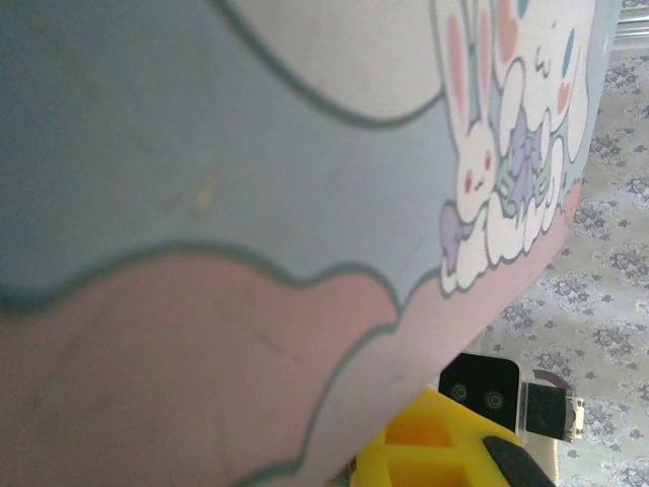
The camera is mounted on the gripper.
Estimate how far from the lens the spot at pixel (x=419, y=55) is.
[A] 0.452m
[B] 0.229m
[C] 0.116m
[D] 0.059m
D

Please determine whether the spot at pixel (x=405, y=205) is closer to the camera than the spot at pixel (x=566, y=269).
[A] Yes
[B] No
A

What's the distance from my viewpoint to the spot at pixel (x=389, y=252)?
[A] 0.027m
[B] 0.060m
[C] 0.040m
B

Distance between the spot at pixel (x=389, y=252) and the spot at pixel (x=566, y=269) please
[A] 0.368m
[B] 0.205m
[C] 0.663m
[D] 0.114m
C

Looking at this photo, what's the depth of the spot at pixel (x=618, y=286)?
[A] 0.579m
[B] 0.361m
A

